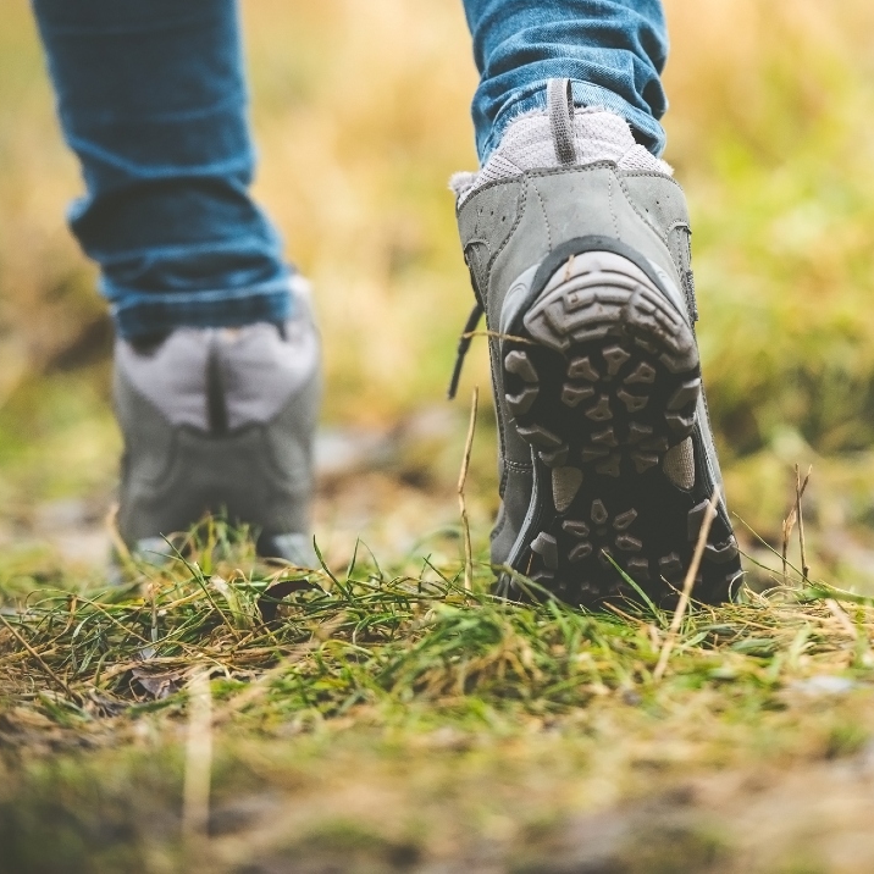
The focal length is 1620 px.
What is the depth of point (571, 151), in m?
0.615
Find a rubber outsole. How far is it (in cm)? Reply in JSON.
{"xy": [613, 442], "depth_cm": 61.1}
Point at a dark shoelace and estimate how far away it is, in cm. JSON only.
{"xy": [463, 348], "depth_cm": 68.2}
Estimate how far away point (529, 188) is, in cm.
61.8
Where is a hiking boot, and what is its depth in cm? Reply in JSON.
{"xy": [593, 366], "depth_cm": 58.5}
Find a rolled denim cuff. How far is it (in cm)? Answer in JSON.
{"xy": [203, 310], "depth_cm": 79.8}
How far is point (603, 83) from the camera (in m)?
0.645
